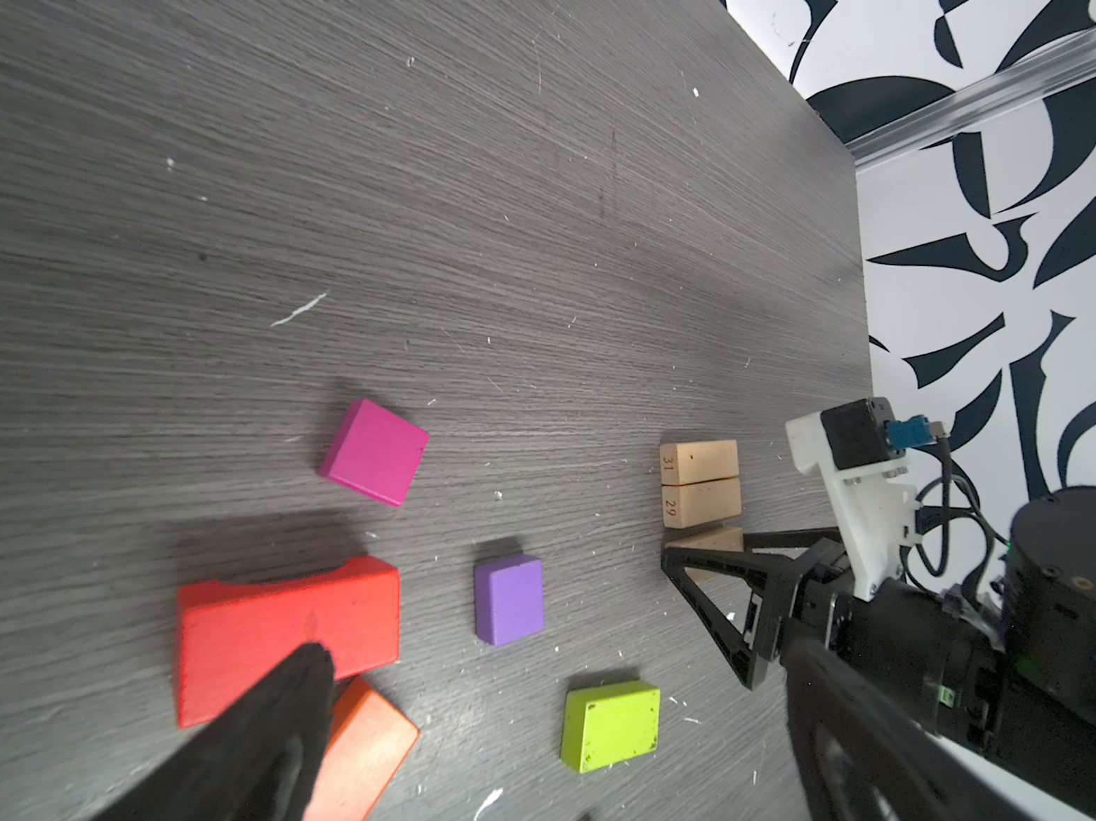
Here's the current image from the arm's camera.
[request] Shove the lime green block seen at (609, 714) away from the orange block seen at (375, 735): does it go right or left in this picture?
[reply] Right.
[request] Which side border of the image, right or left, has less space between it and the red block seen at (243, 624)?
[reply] Left.
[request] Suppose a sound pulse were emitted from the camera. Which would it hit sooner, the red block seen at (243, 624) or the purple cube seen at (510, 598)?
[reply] The red block.
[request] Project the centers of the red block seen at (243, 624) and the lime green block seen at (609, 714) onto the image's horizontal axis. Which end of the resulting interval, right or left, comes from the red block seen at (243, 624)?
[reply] Left.
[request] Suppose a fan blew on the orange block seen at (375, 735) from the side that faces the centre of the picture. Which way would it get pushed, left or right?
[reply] Left.
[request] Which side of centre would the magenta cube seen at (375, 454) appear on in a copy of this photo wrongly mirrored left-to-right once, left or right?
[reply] Right.
